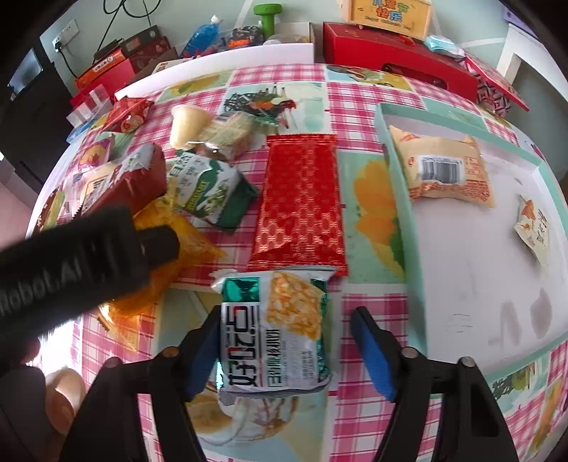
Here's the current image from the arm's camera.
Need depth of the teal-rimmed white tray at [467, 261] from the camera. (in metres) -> about 0.127m
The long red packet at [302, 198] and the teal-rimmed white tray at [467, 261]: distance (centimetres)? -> about 13.8cm
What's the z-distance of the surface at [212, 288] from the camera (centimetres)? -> about 13.7cm
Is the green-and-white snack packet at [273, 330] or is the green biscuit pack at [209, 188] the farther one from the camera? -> the green biscuit pack
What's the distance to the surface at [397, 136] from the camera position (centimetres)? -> about 13.7cm
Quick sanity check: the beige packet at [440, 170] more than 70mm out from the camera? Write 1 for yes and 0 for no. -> 1
